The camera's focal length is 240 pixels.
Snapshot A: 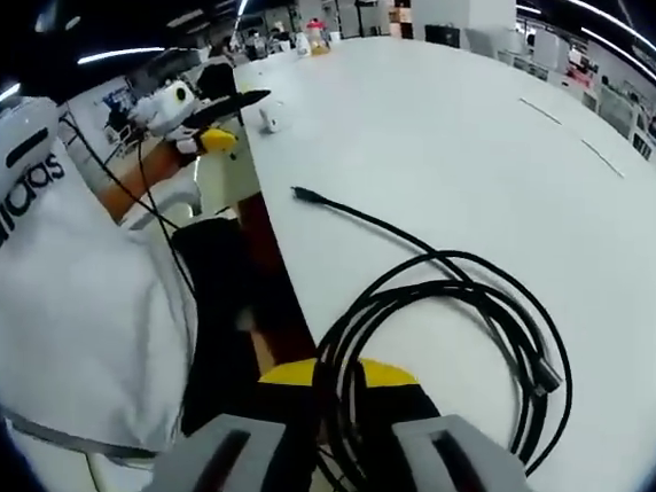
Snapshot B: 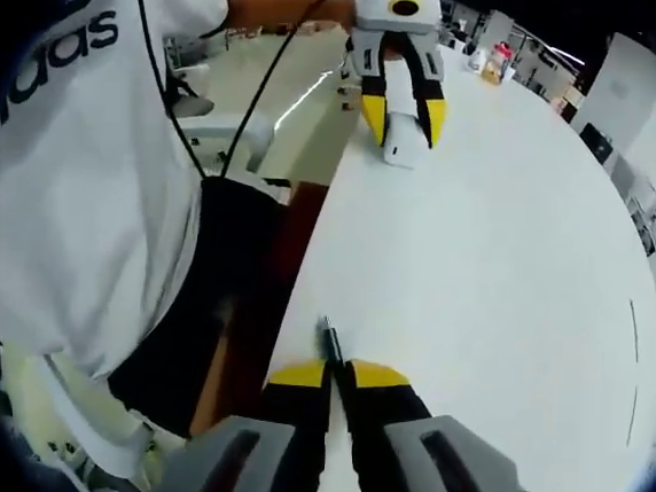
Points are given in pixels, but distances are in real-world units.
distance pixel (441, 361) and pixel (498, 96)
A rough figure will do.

roughly 772 millimeters

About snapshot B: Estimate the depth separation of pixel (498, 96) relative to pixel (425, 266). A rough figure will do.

Pixel (498, 96) is 327 millimeters farther back.

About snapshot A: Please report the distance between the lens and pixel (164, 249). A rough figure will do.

Depth: 355 millimeters.

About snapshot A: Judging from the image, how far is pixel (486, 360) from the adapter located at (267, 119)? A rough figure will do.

I get 364 millimeters.

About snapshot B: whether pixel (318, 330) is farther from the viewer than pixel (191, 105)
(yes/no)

No.

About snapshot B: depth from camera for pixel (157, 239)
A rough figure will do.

230 millimeters from the camera.

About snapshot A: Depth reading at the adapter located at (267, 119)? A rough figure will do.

I'd estimate 305 millimeters.

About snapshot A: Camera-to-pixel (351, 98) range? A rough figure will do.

Roughly 371 millimeters from the viewpoint.

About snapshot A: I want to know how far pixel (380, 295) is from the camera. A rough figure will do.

Around 143 millimeters.

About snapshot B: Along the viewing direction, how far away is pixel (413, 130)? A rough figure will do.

191 millimeters or so.

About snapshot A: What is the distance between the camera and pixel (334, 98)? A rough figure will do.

About 384 millimeters from the camera.

